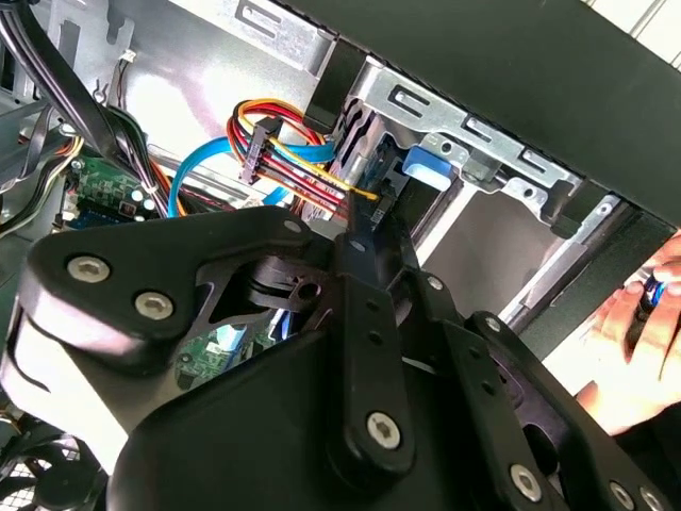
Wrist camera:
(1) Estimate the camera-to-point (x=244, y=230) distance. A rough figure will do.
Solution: Looks like 4 inches.
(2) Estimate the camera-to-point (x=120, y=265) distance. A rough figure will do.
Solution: Looks like 3 inches.
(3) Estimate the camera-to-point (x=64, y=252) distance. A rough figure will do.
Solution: Looks like 3 inches.
